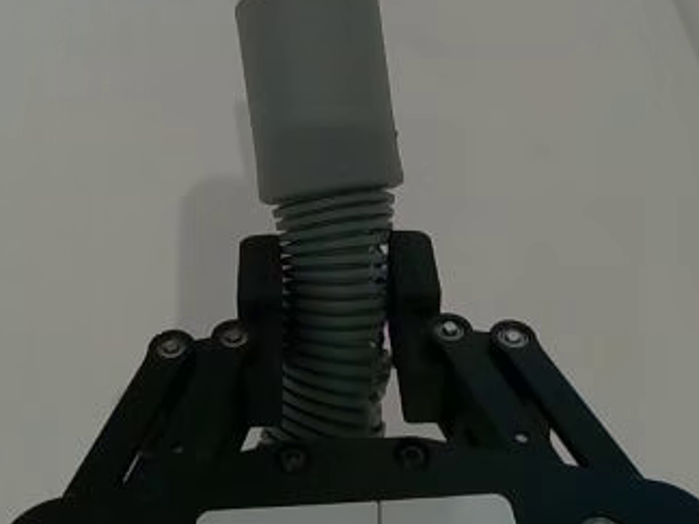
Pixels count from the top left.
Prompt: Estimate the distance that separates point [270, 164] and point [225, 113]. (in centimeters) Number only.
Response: 9.7

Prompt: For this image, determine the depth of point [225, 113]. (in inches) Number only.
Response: 10.0

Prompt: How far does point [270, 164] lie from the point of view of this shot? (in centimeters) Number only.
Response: 16.5

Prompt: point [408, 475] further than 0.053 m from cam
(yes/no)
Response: Yes.

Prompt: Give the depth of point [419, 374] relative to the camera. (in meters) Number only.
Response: 0.158

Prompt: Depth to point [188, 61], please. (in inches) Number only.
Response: 10.1

